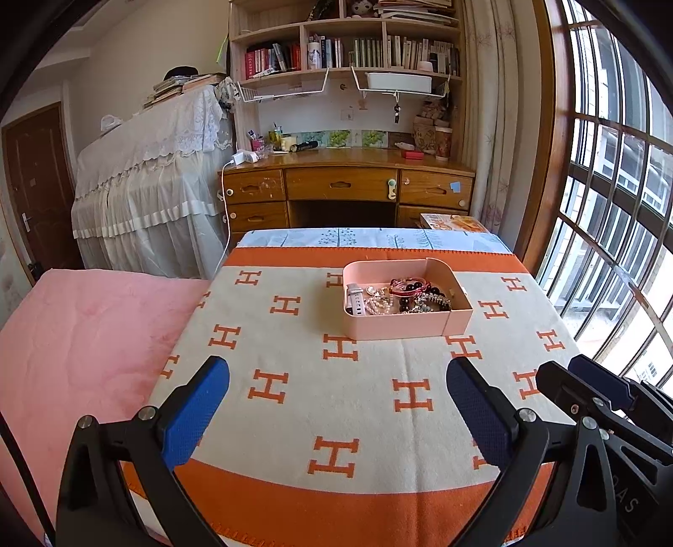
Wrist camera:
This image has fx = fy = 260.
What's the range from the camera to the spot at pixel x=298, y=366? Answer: 12.7 in
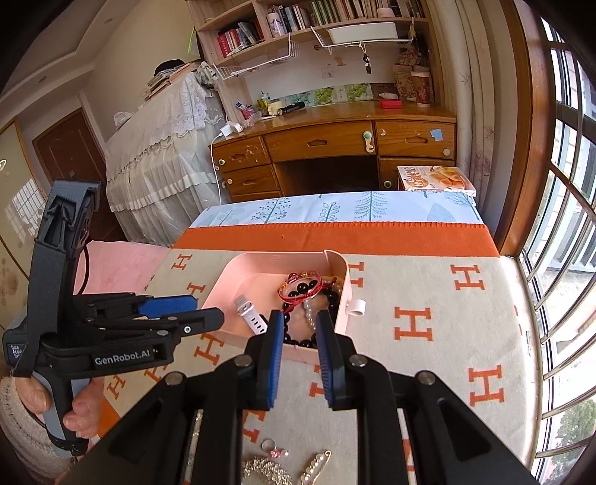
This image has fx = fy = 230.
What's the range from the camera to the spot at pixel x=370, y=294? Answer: 11.1 in
